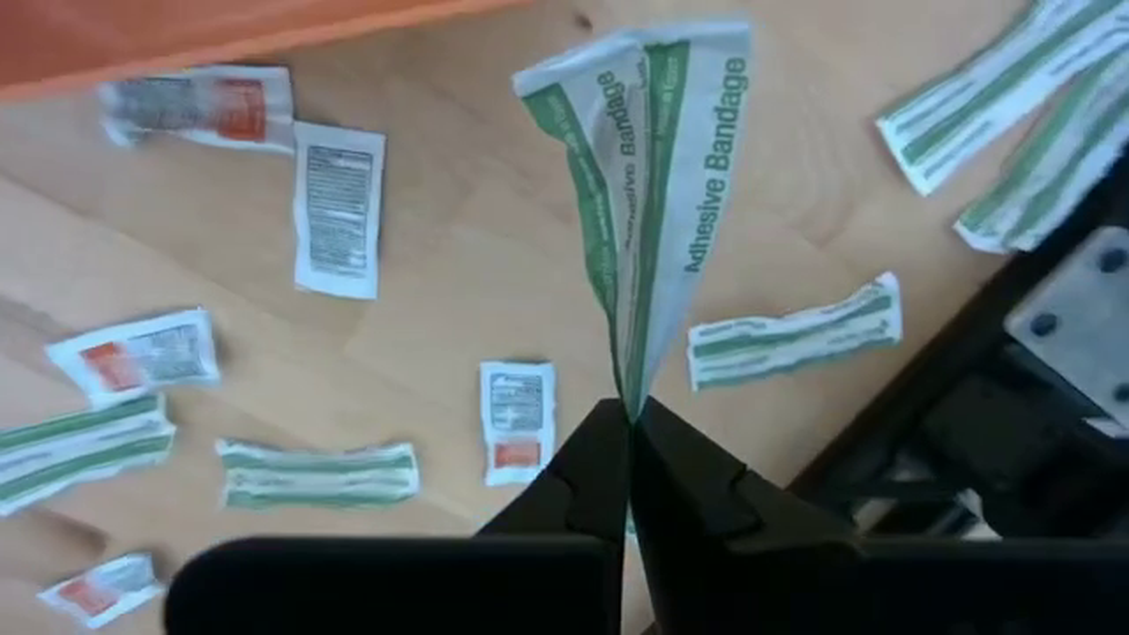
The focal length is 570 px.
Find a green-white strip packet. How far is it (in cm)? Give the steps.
Pixel: (747, 350)
Edges: (689, 364), (900, 305)
Apparent size = √((900 - 689)² + (364 - 305)²) = 219 px
True size ≈ 8.8 cm
Depth = focal length · true size / apparent size = 570 · 8.8 / 219 = 22.9 cm
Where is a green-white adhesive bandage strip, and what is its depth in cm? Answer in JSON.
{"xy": [1068, 32], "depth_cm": 19.5}
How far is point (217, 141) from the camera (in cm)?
19.4
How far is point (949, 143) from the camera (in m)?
0.207
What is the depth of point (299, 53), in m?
0.186
